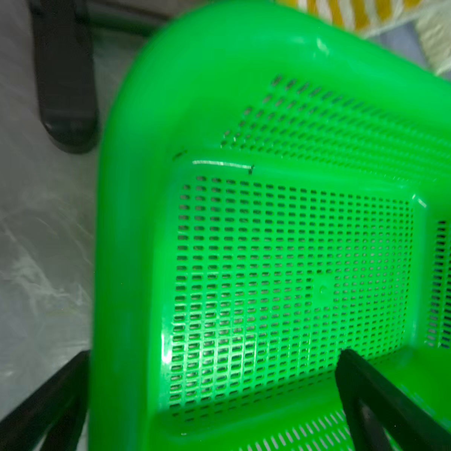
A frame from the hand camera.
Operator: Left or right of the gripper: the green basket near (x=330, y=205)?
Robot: Right
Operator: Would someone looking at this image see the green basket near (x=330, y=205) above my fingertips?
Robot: Yes
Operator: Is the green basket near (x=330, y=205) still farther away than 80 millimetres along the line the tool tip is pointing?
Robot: Yes
